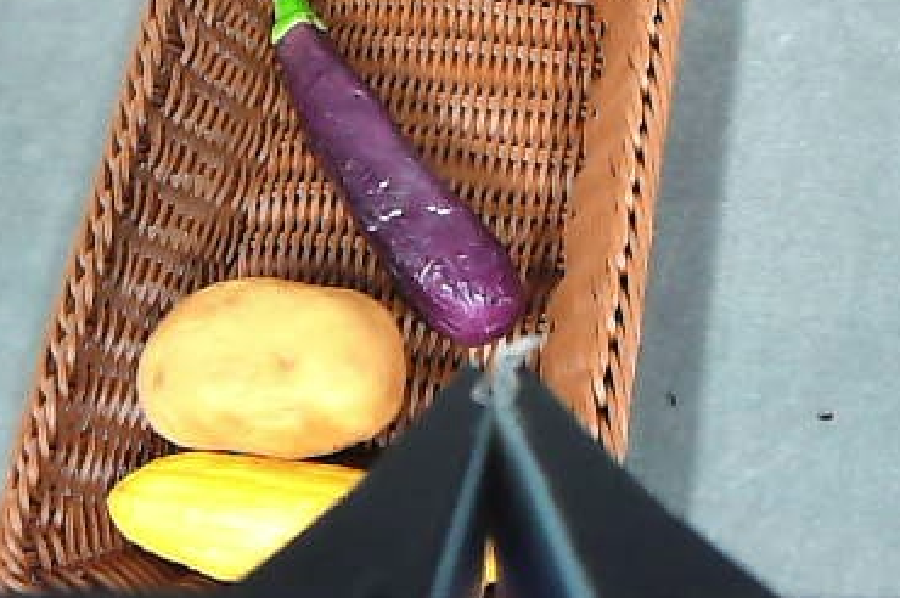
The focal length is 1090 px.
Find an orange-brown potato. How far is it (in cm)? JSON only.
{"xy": [273, 363], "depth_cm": 34.4}
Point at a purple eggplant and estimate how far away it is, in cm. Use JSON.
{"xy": [397, 185], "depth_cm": 37.9}
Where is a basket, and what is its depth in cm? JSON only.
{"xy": [633, 142], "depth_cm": 35.9}
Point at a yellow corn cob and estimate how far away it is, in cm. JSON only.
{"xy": [227, 509], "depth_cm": 34.9}
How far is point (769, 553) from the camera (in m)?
0.371
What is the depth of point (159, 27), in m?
0.402
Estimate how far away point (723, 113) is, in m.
0.428
